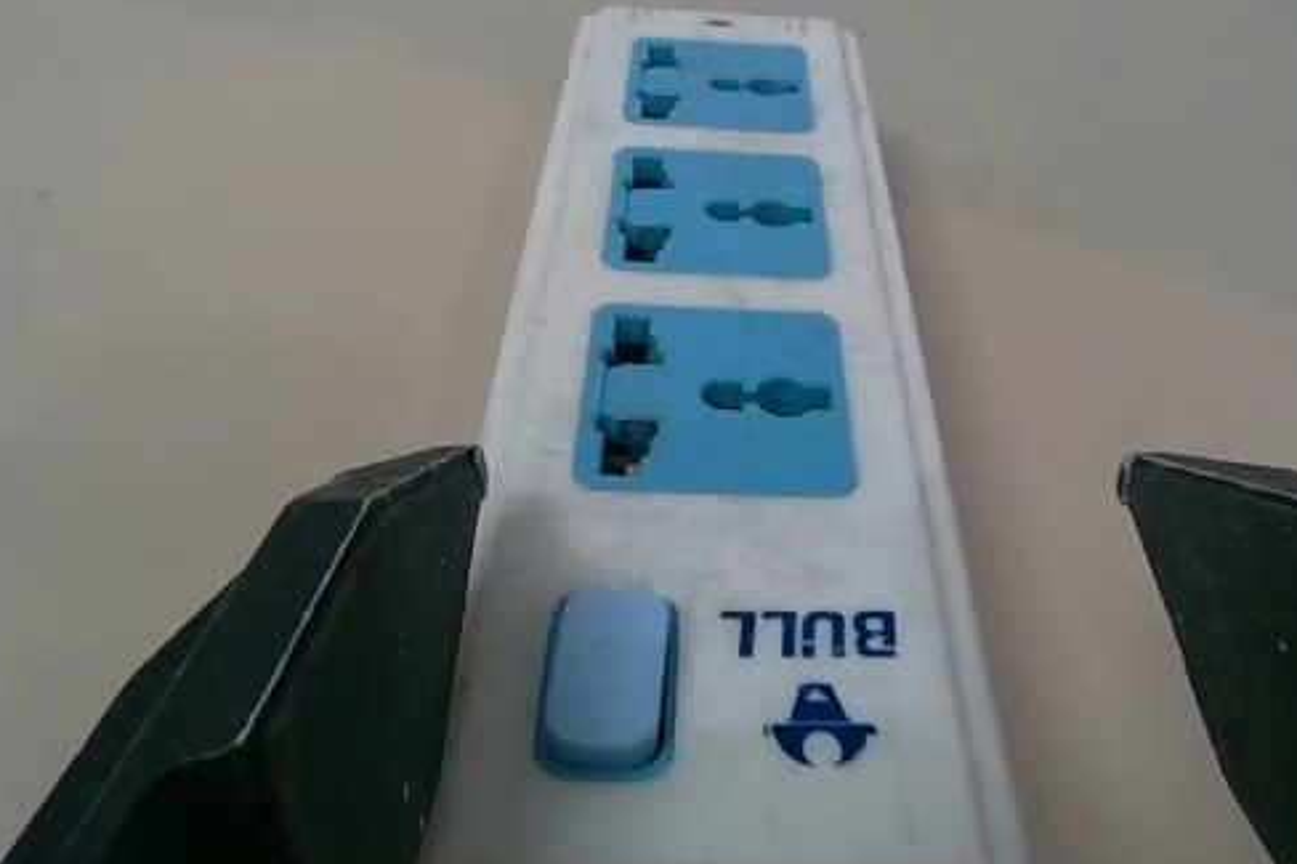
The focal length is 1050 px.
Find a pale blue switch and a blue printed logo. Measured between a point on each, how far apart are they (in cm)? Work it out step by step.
Pale blue switch: pixel (607, 703), depth: about 9.2 cm
Blue printed logo: pixel (819, 711), depth: about 9.7 cm
Gap across the image: about 1.9 cm
Depth gap = 9.7 - 9.2 = 0.5 cm
Total distance = sqrt(gap across the image^2 + depth gap^2) = sqrt(1.9^2 + 0.5^2) = 2.0 cm
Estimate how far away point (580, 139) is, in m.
0.169
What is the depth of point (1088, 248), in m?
0.198
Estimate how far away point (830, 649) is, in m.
0.102
